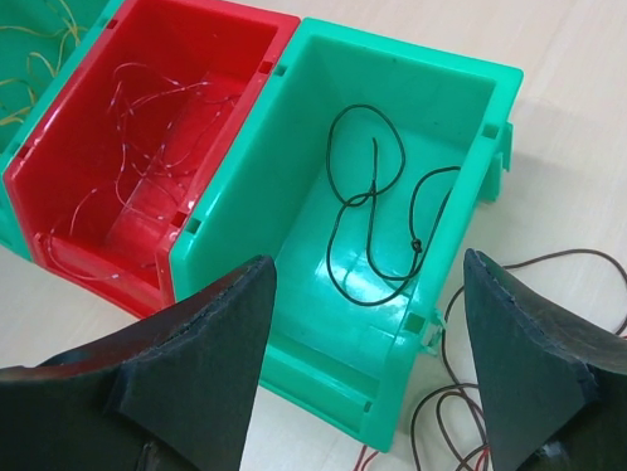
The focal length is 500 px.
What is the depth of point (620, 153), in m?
0.285
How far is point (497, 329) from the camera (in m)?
0.105
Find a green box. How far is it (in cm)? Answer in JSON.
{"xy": [339, 355], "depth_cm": 26.9}
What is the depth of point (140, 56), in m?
0.308
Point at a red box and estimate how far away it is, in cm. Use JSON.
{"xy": [112, 171], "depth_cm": 31.4}
